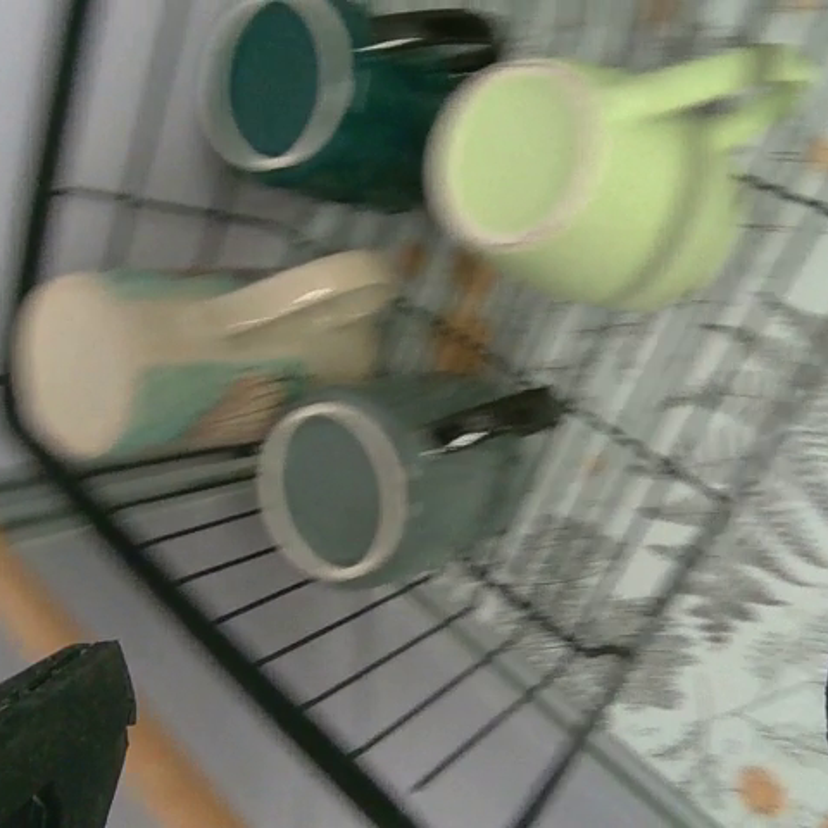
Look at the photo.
The camera depth at the dish rack is 0.360 m.
For the grey-green mug at (394, 457), the width is 0.080 m.
The distance from the grey-green mug at (394, 457) to the pale green mug at (582, 188) is 0.120 m.
The length of the grey-green mug at (394, 457) is about 0.118 m.
Between the pale green mug at (582, 188) and the dark teal cup at (332, 78), the one closer to the camera is the pale green mug.
In camera coordinates, the grey-green mug at (394, 457) has a depth of 0.280 m.
